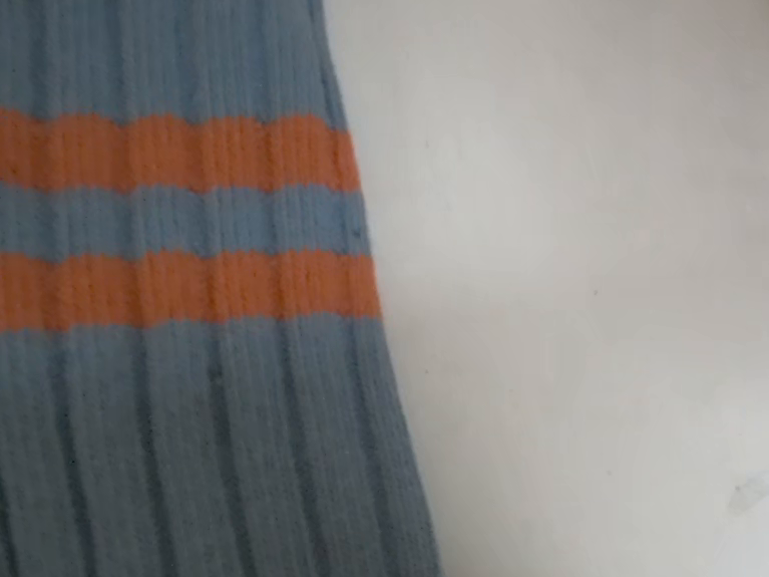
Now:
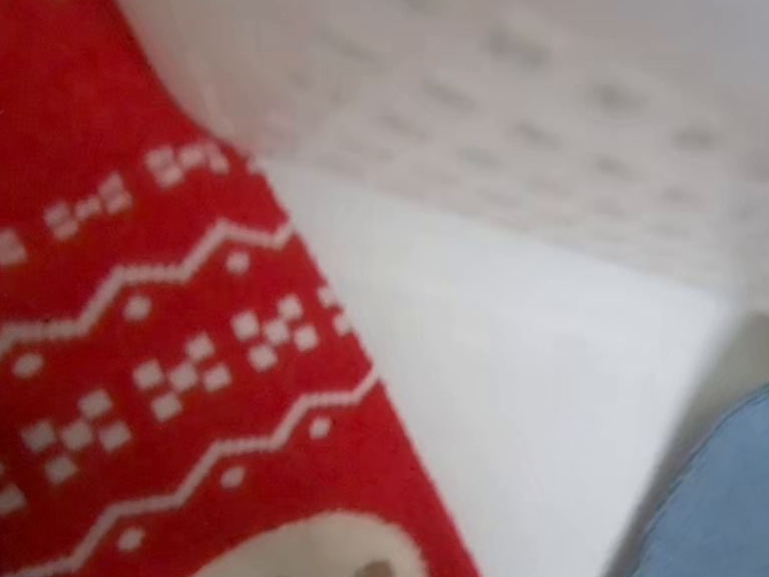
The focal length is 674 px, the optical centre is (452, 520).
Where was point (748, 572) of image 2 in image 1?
out of view
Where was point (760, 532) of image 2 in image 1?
out of view
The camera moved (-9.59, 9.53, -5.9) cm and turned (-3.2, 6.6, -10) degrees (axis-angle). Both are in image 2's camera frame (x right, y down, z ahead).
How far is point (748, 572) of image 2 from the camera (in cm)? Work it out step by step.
In image 1: out of view, so can't triangulate
Depth ≈ 16.8 cm
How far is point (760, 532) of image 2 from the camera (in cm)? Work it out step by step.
In image 1: out of view, so can't triangulate
Depth ≈ 16.9 cm
